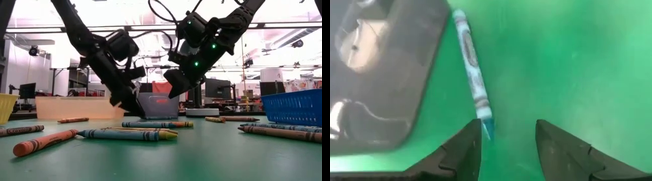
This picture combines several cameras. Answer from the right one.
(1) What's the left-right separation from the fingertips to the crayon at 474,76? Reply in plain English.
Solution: The lateral offset of the crayon at 474,76 from the gripper fingertips is 2.0 centimeters left.
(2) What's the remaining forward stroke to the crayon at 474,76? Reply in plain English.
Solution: The fingertips would draw level with the crayon at 474,76 after a forward move of 2.5 centimeters.
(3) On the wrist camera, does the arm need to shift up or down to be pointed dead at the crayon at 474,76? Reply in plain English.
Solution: Going by the hand-eye camera, the hand must shift toward the crayon at 474,76 up.
